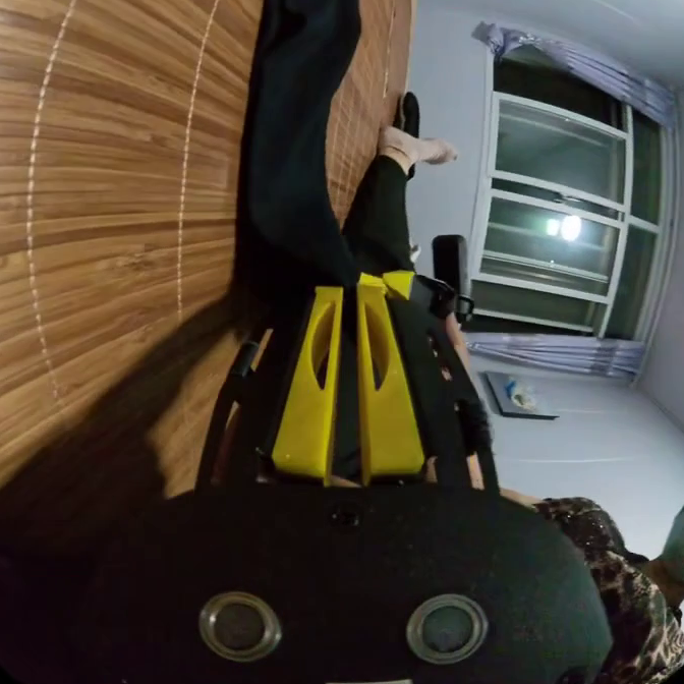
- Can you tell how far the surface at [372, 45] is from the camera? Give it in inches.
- 15.3 inches
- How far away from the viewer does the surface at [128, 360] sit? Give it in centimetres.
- 12.4 centimetres
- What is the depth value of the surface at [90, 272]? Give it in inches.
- 3.5 inches
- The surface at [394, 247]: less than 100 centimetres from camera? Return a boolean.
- True
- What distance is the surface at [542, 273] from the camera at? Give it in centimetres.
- 249.0 centimetres
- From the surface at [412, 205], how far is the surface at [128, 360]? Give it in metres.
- 2.684 metres
